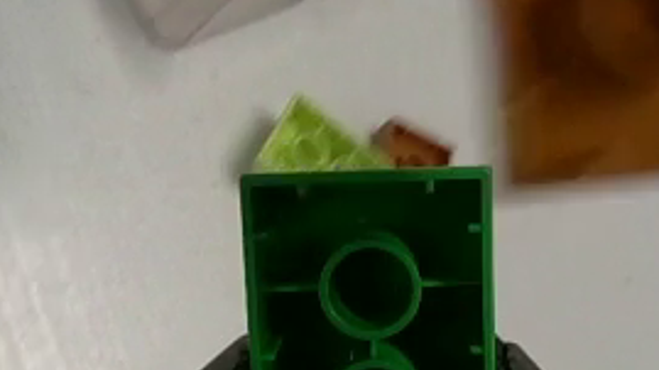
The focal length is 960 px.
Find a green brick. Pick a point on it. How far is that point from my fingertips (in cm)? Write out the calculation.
Where the fingertips would meet: pixel (378, 363), depth: about 14.9 cm
Green brick: pixel (366, 265), depth: about 12.8 cm
Ahead = object depth - fingertip depth = 12.8 - 14.9 = -2.1 cm
Right of the fingertips: about -0.1 cm
Down from the fingertips: about -1.5 cm
Total distance = sqrt(ahead^2 + right^2 + down^2) = sqrt((-2.1)^2 + (-0.1)^2 + (-1.5)^2) = 2.6 cm
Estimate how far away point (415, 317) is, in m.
0.130
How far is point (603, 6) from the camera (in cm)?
8.2
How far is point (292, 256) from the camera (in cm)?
12.9
